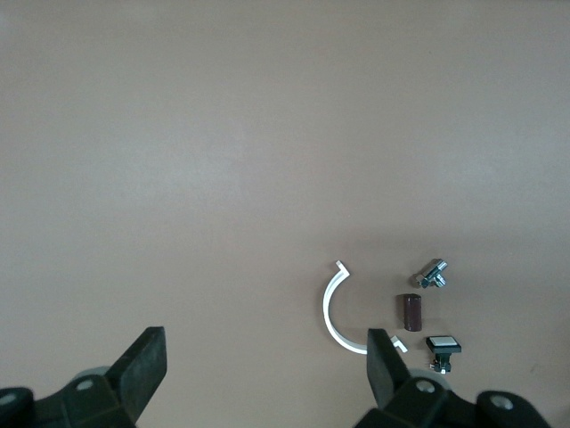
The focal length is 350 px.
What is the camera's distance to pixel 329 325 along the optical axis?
0.612 m

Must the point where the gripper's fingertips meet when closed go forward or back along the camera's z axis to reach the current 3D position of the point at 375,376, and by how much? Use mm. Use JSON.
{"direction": "back", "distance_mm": 21}

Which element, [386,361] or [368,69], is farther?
[368,69]

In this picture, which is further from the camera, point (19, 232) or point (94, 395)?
point (19, 232)

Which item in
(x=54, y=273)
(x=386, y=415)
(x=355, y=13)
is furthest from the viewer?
(x=54, y=273)

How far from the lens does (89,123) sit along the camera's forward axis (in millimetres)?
622

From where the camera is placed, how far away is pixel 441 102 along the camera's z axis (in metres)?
0.606

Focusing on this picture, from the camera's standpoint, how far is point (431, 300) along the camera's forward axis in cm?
62.8

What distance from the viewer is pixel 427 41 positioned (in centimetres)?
60.0

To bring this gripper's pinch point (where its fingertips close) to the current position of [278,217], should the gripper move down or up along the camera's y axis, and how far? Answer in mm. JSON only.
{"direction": "up", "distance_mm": 64}

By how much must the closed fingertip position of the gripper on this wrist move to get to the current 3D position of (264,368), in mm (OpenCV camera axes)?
(-34, 219, 478)

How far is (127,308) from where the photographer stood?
64.1cm

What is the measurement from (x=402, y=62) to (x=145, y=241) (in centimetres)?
56.1

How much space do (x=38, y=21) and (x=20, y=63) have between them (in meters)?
0.081

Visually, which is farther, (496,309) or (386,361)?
(496,309)

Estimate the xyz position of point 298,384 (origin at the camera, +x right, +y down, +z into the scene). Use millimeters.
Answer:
(21, 312, 643)

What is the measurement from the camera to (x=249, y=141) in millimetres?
618

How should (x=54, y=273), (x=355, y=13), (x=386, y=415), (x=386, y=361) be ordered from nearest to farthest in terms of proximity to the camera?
(x=386, y=415)
(x=386, y=361)
(x=355, y=13)
(x=54, y=273)

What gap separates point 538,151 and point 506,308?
28.8 centimetres

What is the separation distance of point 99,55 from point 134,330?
1.660 ft

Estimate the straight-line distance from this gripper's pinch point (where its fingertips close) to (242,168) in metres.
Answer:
0.486

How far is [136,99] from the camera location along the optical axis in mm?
618

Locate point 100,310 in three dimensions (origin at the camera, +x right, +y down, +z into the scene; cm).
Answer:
(-35.2, 17.4, 64.3)

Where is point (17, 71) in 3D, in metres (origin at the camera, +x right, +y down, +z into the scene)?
(-0.489, -0.264, 0.620)

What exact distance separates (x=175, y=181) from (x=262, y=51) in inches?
10.96

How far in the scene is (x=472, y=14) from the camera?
59.6cm

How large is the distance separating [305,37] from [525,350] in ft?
2.281
